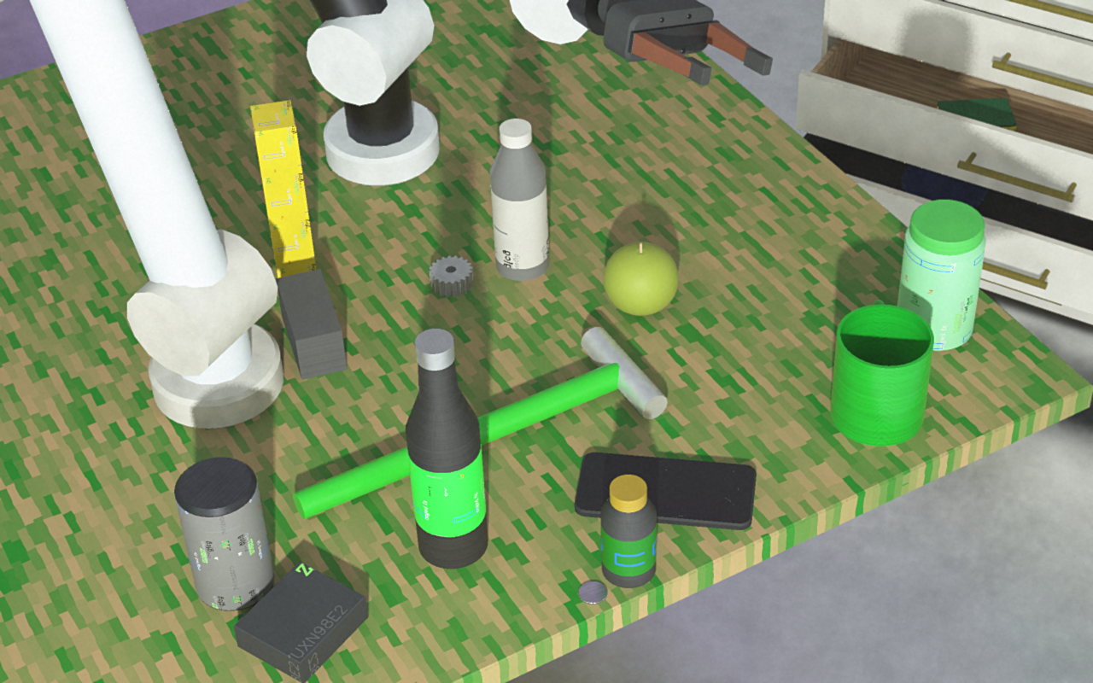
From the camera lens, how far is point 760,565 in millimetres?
2533

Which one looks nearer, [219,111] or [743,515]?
[743,515]

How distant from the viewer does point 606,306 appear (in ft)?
6.271

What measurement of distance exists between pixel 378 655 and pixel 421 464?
6.26 inches

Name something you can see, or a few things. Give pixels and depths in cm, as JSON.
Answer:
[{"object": "bottle", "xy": [519, 205], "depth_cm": 188.2}, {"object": "coin", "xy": [593, 592], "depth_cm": 163.9}]

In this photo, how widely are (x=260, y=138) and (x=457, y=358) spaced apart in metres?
0.275

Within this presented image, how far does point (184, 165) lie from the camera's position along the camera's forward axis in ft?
5.540

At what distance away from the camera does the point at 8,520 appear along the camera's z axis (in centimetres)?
172.5

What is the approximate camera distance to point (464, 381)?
183.9cm

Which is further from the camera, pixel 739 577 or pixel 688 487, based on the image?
pixel 739 577

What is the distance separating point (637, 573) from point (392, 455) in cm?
25.1

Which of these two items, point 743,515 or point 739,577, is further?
point 739,577

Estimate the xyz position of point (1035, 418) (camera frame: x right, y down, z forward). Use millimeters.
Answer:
(443, 70, 1790)

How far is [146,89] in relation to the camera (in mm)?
1638

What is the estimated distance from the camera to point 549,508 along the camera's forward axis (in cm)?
171.5

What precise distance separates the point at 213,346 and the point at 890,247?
2.242 ft

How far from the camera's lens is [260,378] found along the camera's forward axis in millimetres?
1799

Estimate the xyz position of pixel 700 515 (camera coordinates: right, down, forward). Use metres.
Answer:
(0.132, 0.149, 1.692)
